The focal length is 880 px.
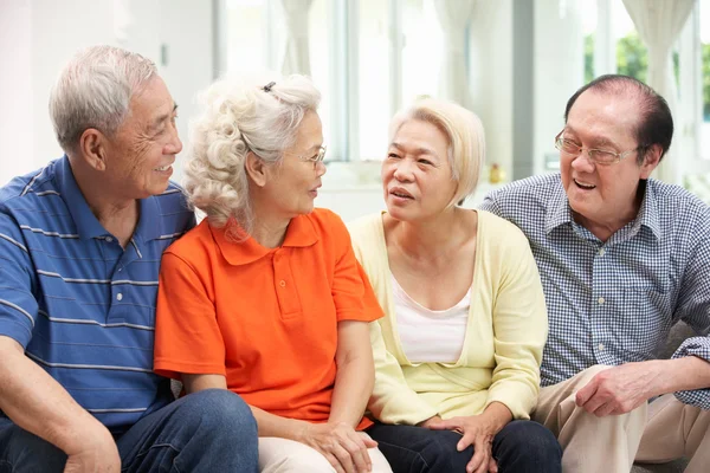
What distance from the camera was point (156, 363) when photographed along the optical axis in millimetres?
1822

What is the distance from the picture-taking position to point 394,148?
2.22 meters

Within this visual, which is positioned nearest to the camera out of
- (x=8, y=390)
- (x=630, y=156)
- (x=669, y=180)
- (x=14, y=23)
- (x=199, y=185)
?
(x=8, y=390)

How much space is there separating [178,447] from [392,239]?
2.78 ft

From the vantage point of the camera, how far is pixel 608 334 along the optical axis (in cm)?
234

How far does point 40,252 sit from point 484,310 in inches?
41.5

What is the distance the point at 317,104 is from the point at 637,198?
0.99 metres

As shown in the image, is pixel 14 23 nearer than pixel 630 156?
No

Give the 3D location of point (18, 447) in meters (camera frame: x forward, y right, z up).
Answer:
(1.68, -0.64, -0.40)

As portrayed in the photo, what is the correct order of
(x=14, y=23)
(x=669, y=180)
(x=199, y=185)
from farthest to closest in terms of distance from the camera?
(x=669, y=180) → (x=14, y=23) → (x=199, y=185)

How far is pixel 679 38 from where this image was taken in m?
7.54

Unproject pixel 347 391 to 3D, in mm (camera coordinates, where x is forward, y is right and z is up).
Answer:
(1943, -17, -345)

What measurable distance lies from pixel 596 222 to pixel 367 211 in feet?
15.2

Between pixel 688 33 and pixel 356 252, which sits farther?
pixel 688 33

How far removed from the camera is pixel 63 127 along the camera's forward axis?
1.79 meters

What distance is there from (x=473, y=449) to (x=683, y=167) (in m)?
6.23

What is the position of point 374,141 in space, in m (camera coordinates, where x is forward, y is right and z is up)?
(7.26, 0.16, 0.79)

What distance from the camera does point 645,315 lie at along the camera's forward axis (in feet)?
7.74

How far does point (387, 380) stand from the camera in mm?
2086

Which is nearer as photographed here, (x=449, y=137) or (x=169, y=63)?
(x=449, y=137)

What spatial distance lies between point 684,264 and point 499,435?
2.43 feet

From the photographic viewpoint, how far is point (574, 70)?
24.5 feet

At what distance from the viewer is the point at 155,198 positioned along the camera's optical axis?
6.50 feet
